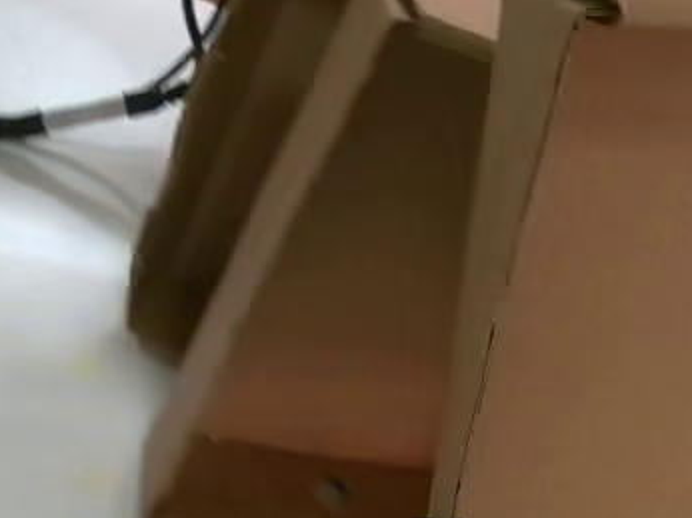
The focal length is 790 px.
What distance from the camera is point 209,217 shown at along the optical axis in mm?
396

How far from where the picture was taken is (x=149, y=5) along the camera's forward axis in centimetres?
68.3

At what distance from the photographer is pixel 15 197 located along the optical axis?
44.2cm

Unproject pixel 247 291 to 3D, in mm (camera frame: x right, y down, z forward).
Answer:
(-35, 11, 278)

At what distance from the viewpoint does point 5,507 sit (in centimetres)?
31.5

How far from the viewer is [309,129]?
263 mm

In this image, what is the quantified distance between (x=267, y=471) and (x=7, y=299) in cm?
15.2

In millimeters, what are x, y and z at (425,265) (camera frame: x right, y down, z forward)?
(32, 2, 313)

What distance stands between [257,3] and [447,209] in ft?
0.376

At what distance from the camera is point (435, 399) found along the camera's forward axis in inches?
14.99

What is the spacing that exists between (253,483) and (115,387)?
81 millimetres

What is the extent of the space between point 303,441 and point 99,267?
149mm

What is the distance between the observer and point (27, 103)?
50.7cm

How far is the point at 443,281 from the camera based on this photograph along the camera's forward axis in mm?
322

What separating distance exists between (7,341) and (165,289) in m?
0.080

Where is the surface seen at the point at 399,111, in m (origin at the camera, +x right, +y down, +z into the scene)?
(0.017, -0.047, 0.248)

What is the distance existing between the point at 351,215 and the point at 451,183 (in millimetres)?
38

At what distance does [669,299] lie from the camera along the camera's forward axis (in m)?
0.196

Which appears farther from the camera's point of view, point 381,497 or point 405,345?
point 381,497
